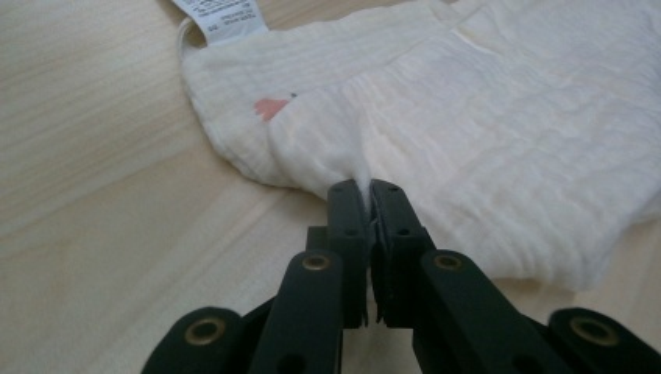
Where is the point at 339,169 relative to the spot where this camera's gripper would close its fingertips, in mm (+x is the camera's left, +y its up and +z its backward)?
(8, 12, 15)

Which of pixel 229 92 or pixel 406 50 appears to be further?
pixel 406 50

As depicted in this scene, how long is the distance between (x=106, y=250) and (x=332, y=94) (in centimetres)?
8.8

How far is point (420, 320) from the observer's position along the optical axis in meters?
0.07

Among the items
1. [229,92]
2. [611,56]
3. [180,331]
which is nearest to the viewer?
[180,331]

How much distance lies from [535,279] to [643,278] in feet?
0.21

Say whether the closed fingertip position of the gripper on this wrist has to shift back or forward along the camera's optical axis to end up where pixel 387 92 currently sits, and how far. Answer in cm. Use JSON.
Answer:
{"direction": "forward", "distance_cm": 2.2}

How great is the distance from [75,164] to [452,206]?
4.87 inches

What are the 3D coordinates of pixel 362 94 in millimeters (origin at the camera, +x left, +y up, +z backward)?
(-13, 35, -130)

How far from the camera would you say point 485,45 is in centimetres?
17.6

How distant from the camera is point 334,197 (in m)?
0.09

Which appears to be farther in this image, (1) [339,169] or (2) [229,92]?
(2) [229,92]

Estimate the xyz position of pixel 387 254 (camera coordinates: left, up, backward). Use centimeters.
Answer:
(-1.3, -1.5, -7.5)

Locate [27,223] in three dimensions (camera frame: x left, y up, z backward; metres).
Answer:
(0.091, -0.011, -0.101)

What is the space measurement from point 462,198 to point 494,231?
0.01 m

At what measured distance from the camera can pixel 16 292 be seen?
3.64 inches

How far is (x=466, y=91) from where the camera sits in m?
0.15

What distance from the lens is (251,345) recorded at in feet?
0.20

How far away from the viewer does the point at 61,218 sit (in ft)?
0.34

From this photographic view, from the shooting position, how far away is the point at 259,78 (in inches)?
5.01

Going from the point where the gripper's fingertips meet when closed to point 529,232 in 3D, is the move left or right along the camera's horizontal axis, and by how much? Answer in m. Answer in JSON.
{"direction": "right", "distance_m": 0.047}

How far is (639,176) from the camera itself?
12.5cm

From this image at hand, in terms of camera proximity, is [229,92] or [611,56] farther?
[611,56]

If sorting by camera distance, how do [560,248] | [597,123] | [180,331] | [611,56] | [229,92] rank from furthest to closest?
[611,56] > [597,123] > [229,92] > [560,248] > [180,331]

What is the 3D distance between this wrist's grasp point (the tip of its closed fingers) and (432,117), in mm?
47

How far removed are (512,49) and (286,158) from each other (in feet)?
0.50

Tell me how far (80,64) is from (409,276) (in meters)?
0.15
